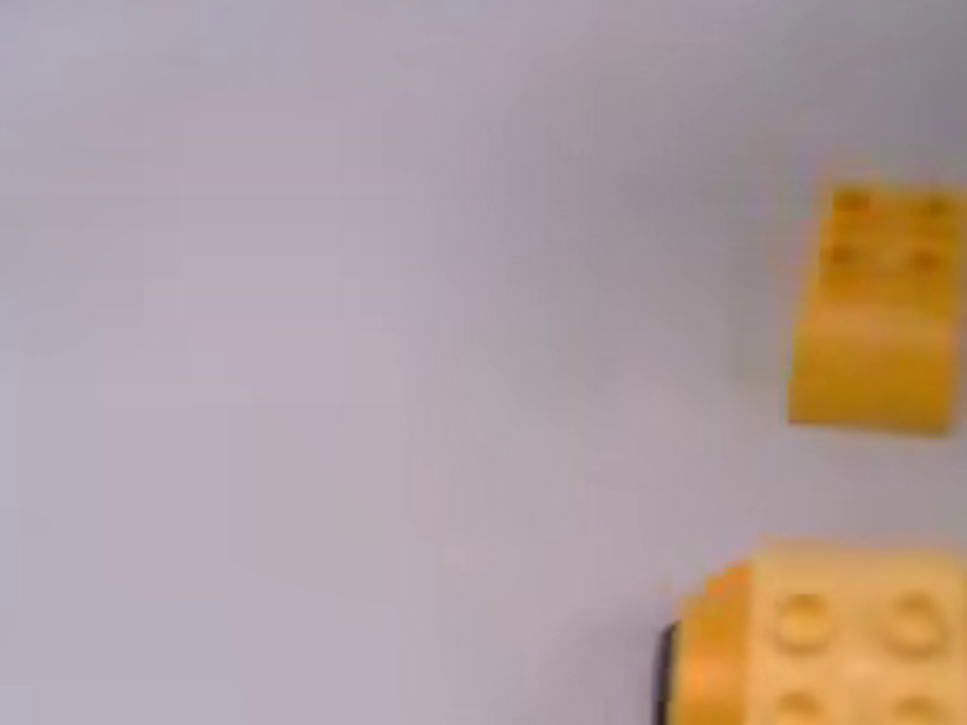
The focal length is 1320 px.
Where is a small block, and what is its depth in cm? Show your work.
Location: (881, 320)
Edge pixels: (870, 428), (894, 187)
Size in the image = √((894 − 870)² + (428 − 187)²) = 242 px
Actual size ≈ 4.9 cm
Distance from the camera = focal length × actual size ÷ size in the image = 1320 × 4.9 ÷ 242 = 26.7 cm
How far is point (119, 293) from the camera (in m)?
0.304
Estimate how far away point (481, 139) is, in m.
0.325
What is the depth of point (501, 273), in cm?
29.5
